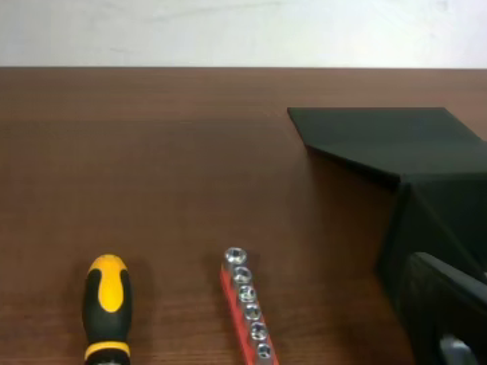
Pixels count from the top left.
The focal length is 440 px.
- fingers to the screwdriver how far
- ~178 mm
